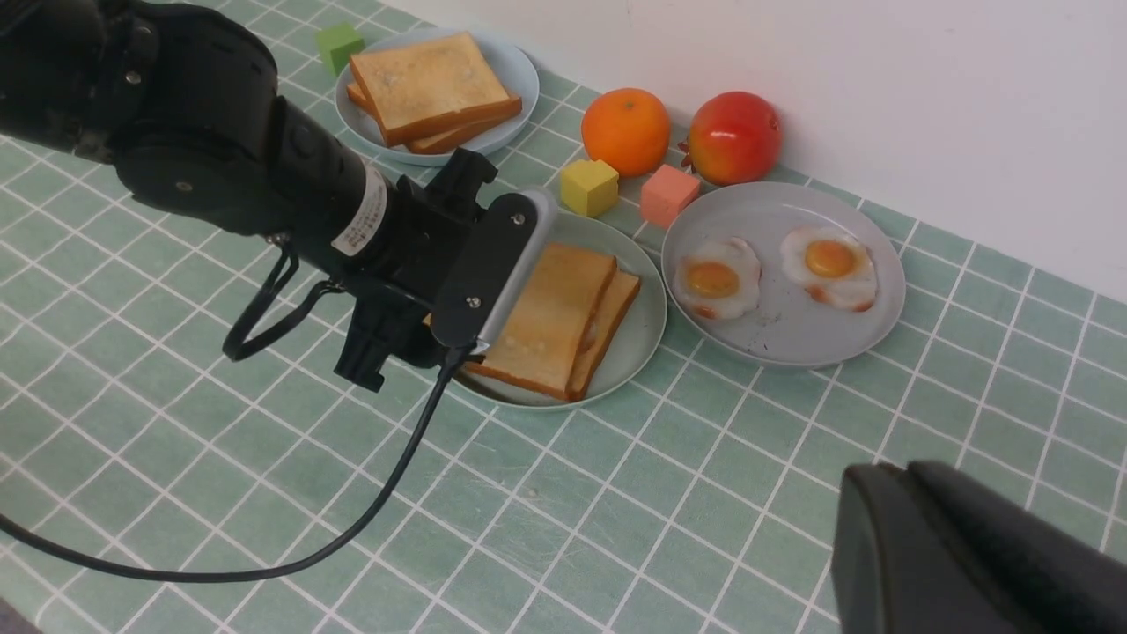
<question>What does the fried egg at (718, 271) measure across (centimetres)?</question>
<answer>7.1 centimetres</answer>
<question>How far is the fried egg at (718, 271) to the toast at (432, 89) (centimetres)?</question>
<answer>30.6 centimetres</answer>
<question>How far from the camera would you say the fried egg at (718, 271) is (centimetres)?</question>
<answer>62.5 centimetres</answer>
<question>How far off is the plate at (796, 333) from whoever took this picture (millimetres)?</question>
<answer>599 millimetres</answer>
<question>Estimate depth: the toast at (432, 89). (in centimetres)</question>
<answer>71.4 centimetres</answer>
